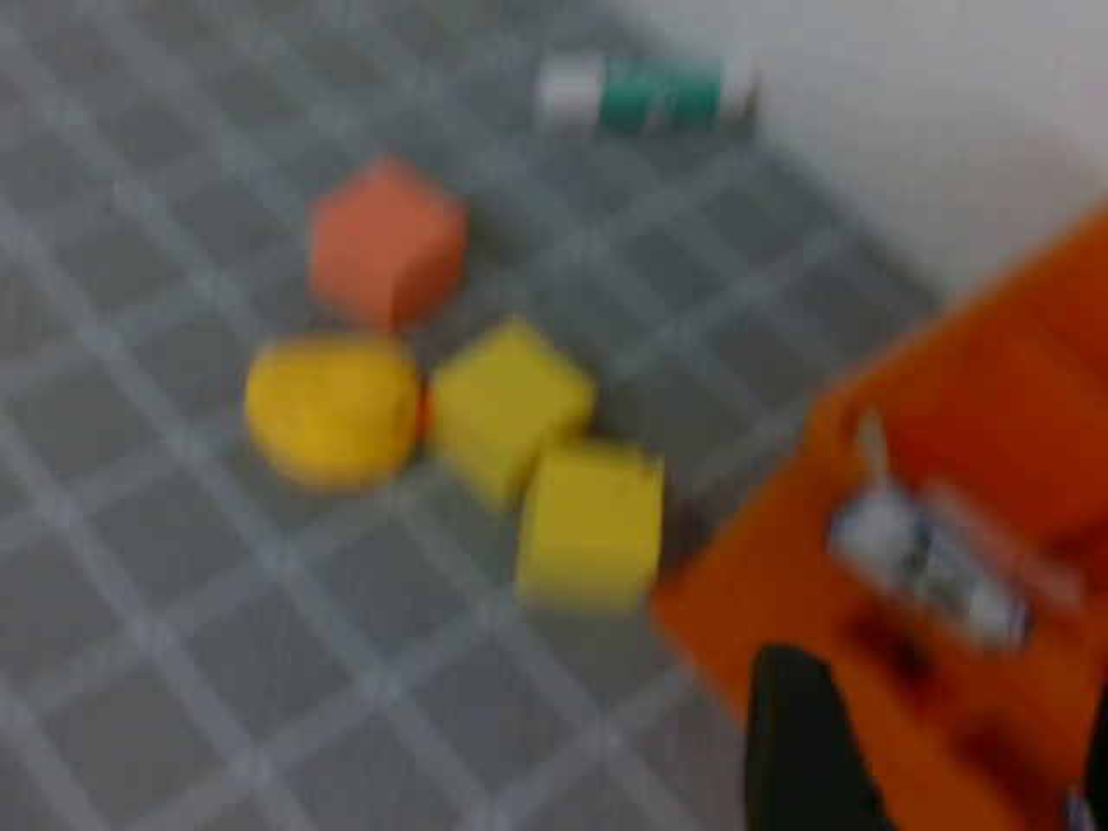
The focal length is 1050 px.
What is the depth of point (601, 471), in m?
0.298
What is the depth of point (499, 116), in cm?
38.4
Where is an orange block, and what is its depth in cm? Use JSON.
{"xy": [386, 232], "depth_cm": 31.9}
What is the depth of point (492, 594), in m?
0.295
